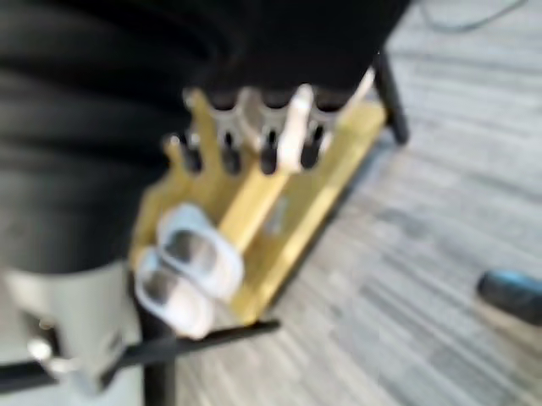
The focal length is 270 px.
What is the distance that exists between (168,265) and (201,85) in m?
0.420

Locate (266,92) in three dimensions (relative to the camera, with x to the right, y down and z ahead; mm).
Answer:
(3, -45, 97)

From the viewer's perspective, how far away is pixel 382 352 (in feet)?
1.796

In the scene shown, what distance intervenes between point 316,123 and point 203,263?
0.354m

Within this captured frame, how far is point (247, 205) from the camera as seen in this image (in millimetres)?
435

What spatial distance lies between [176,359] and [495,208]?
101.0 cm

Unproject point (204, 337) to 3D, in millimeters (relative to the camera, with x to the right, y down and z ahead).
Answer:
(-96, 217, 479)

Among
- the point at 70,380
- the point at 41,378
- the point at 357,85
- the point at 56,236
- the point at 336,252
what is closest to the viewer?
the point at 56,236

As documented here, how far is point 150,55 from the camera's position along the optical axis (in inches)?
2.02

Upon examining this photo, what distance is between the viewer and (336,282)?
63.2cm

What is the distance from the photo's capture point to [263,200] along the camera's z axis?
41.8cm

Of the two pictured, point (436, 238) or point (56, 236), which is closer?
point (56, 236)

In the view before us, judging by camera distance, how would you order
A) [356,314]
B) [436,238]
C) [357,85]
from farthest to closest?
[356,314]
[436,238]
[357,85]

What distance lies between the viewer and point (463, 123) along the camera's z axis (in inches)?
21.75

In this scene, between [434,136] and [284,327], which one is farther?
[284,327]

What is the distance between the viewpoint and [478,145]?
528mm

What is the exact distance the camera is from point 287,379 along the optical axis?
2.224ft

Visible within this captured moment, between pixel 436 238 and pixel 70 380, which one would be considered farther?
pixel 436 238

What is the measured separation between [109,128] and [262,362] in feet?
2.613

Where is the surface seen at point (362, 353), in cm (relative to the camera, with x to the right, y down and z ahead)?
(22.3, 29.3, 57.3)

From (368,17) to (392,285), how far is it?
0.590 m

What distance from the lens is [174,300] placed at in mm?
432

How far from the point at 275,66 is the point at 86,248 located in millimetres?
74
